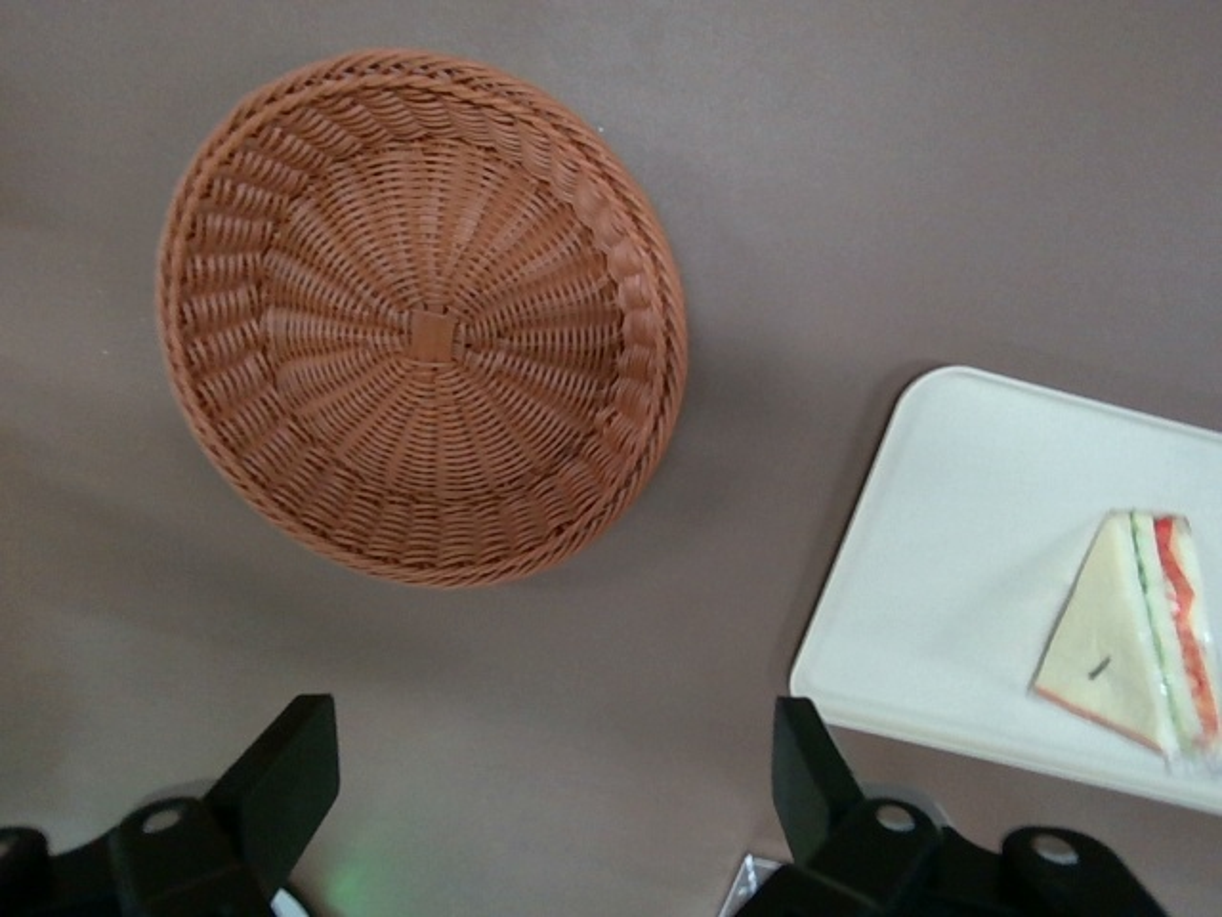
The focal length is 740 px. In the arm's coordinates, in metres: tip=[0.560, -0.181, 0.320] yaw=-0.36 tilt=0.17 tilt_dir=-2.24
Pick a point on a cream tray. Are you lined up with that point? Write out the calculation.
Cream tray: pixel (955, 554)
Spot straight below the gripper: (617, 399)
Error right in the picture ≈ 0.223 m
Error up in the picture ≈ -0.113 m
Picture right, in the arm's axes = (cos(yaw), sin(yaw)) = (cos(-0.36), sin(-0.36)) = (0.936, -0.352)
Picture up, in the arm's axes = (-sin(yaw), cos(yaw)) = (0.352, 0.936)
Move = error right · picture right + error up · picture up = 0.223 · (0.936, -0.352) + (-0.113) · (0.352, 0.936) = (0.169, -0.184) m
Target = tip + move = (0.560, -0.181) + (0.169, -0.184) = (0.729, -0.365) m
Length of the move = √(0.169² + (-0.184)²) = 0.250 m
Lined up (within 0.02 m)? 0.250 ≥ 0.02, so no
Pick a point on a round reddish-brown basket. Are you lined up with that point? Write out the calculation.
Round reddish-brown basket: pixel (421, 316)
Spot straight below the gripper: (617, 399)
Error right in the picture ≈ -0.116 m
Error up in the picture ≈ 0.048 m
Picture right, in the arm's axes = (cos(yaw), sin(yaw)) = (cos(-0.36), sin(-0.36)) = (0.936, -0.352)
Picture up, in the arm's axes = (-sin(yaw), cos(yaw)) = (0.352, 0.936)
Move = error right · picture right + error up · picture up = -0.116 · (0.936, -0.352) + 0.048 · (0.352, 0.936) = (-0.092, 0.086) m
Target = tip + move = (0.560, -0.181) + (-0.092, 0.086) = (0.468, -0.095) m
Length of the move = √((-0.092)² + 0.086²) = 0.126 m
Lined up (within 0.02 m)? 0.126 ≥ 0.02, so no
